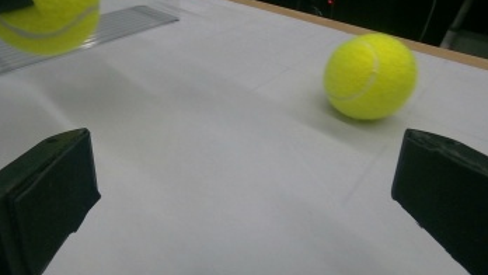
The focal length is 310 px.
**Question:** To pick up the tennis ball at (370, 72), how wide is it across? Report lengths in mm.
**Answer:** roughly 60 millimetres

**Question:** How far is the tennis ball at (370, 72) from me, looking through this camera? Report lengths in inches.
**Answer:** roughly 8.2 inches

